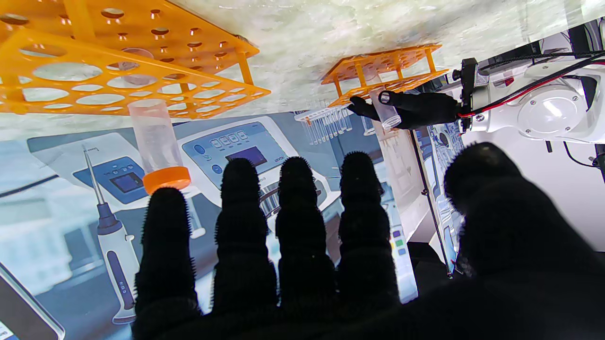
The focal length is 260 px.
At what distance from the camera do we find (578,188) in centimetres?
275.6

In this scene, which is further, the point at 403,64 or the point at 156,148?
the point at 403,64

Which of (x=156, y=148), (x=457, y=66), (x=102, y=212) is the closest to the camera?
(x=156, y=148)

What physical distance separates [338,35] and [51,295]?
62.7 centimetres

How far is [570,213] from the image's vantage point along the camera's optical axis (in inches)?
114.27

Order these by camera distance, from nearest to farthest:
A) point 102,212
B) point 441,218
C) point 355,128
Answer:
point 102,212, point 355,128, point 441,218

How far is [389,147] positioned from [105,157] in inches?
52.77

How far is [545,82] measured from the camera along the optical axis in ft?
1.116

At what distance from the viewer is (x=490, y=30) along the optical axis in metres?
0.476

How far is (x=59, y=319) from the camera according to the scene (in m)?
0.441

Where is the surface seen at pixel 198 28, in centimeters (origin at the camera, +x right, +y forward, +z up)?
(-8.5, 21.2, 11.8)

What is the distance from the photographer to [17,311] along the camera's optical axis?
1.342 ft

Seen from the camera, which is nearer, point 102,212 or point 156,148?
point 156,148

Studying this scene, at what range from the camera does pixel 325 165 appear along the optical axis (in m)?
1.145

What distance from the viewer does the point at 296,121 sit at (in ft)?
3.481

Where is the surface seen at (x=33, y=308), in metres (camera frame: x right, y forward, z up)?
(-0.447, 0.422, -0.231)

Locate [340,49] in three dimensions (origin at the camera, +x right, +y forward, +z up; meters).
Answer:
(0.056, 0.369, 0.173)

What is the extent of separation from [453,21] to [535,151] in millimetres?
3554

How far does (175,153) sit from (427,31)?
0.400 meters

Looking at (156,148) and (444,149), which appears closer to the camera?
(156,148)

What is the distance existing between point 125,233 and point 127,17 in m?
0.499

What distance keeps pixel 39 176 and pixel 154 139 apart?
0.444 m

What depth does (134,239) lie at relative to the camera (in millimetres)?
548
